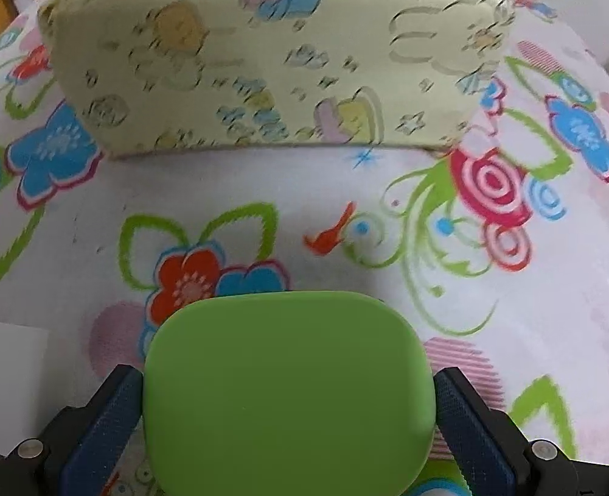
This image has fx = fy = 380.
**Question:** How far is the spot at (49, 458) located from the spot at (405, 178) (cm)?
**Answer:** About 18.5cm.

**Question:** How far is the spot at (80, 465) located from the spot at (156, 123) (cm)?
**Answer:** About 14.8cm.

**Question:** How far is the spot at (163, 430) located from the spot at (163, 449) (cm)?
**Answer:** About 0.6cm.

**Question:** what depth is the spot at (49, 458) at
Report lengths in cm.
**Answer:** About 6.0cm.

**Question:** What is the depth value of the spot at (163, 430) (cm)?
**Answer:** About 9.6cm.

**Question:** Which is further off, the spot at (156, 123) or the spot at (160, 27)?
**Answer:** The spot at (156, 123).

